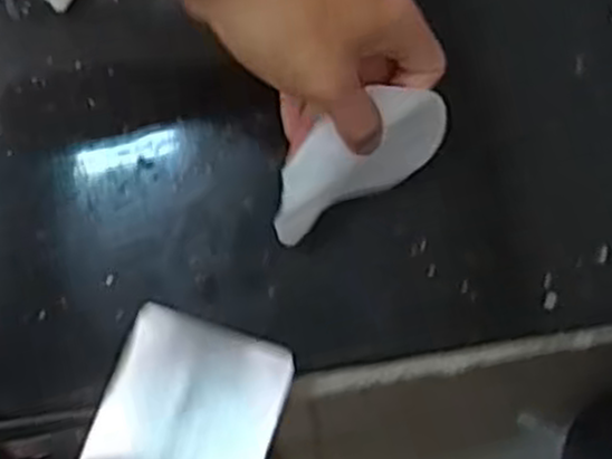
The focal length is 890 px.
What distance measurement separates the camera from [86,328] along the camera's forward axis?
48.2 centimetres

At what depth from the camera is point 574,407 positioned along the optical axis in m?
1.39

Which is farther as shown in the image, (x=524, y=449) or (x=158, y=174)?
(x=524, y=449)

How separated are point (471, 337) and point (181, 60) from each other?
22.0 centimetres

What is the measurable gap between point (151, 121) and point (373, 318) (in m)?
0.16

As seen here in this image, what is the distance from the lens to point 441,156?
1.632ft

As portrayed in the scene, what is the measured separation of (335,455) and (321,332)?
0.99 meters

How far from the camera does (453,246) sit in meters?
0.49

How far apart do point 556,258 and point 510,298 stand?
0.108 feet

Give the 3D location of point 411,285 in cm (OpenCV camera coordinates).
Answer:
(5.6, 2.9, 49.1)

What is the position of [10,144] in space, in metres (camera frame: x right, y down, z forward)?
(-0.166, -0.047, 0.487)

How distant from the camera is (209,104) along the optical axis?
1.623 ft

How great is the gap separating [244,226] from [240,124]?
56 millimetres

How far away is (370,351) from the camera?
486 millimetres

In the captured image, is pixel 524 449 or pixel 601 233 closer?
pixel 601 233

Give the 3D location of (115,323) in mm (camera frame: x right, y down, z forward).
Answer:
(-103, 50, 482)

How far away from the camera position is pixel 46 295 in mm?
484

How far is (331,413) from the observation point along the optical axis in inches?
57.01

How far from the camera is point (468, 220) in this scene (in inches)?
19.51

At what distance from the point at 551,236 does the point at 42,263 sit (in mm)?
277
